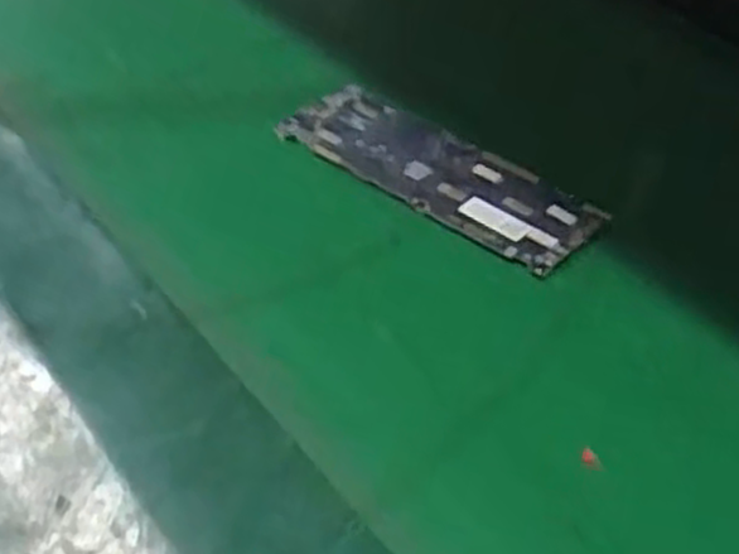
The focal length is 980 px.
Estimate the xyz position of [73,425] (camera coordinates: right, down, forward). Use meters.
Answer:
(-0.080, 0.040, 0.269)

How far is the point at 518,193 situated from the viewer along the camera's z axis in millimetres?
351

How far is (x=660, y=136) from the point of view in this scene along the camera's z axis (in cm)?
69.6

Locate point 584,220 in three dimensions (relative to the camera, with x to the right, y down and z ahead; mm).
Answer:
(75, -20, 338)

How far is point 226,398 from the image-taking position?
26.5 centimetres

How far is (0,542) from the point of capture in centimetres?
27.9

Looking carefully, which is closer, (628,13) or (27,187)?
(27,187)

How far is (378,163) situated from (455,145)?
0.101 feet

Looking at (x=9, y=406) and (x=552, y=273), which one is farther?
(x=552, y=273)

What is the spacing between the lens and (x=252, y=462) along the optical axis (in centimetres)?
25.3

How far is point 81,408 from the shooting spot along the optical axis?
0.27 m

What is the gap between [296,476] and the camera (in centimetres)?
24.9

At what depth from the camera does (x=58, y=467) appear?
274mm

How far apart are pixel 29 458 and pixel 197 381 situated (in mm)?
53

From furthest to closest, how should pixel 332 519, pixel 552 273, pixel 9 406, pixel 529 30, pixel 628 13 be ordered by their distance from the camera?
pixel 529 30 → pixel 628 13 → pixel 552 273 → pixel 9 406 → pixel 332 519

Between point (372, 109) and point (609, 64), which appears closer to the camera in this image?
point (372, 109)

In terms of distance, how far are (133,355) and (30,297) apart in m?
0.04

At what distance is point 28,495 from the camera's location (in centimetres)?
27.8

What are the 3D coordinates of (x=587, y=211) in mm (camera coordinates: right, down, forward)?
(77, -23, 342)

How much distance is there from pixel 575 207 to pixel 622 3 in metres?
0.28

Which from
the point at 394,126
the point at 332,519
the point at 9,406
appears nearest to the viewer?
the point at 332,519

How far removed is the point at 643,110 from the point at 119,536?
0.51 metres

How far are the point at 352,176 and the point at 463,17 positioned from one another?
1.104 ft
